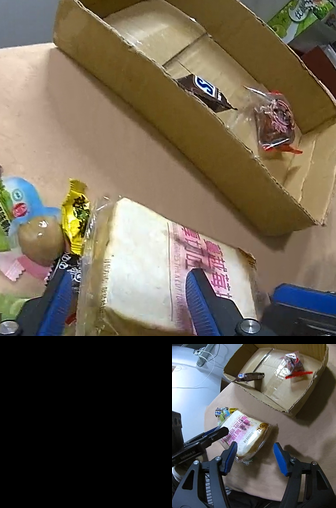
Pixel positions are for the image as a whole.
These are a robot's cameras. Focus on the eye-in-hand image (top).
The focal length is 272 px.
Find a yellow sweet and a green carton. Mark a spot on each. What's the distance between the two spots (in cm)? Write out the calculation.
Yellow sweet: pixel (76, 216), depth ≈ 15.7 cm
Green carton: pixel (303, 14), depth ≈ 54.0 cm
Offset across the image ≈ 80.7 cm
Depth offset = 54.0 - 15.7 = 38.3 cm
Total distance = √(offset across the image² + depth offset²) = √(80.7² + 38.3²) = 89.3 cm
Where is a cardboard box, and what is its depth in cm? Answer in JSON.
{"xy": [91, 31], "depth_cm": 15.3}
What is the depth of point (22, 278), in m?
0.154
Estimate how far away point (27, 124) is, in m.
0.175
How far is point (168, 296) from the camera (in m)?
0.124
